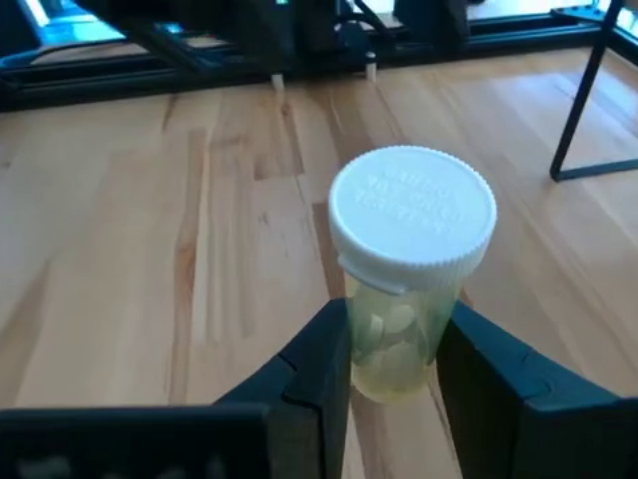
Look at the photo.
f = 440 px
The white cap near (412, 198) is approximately 0.027 metres in width.
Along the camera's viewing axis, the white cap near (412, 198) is 0.071 metres out.
